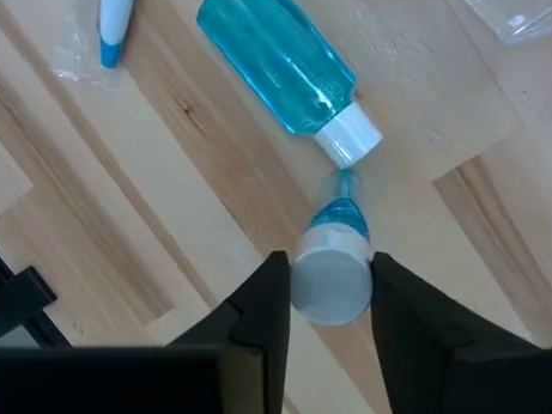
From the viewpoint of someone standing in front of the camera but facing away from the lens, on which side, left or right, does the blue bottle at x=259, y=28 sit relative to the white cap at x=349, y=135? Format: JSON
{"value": "left"}
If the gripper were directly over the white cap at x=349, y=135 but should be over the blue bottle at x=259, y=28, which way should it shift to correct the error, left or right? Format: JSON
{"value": "left"}
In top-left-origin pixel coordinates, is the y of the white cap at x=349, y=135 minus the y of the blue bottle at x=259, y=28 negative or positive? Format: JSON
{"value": "positive"}
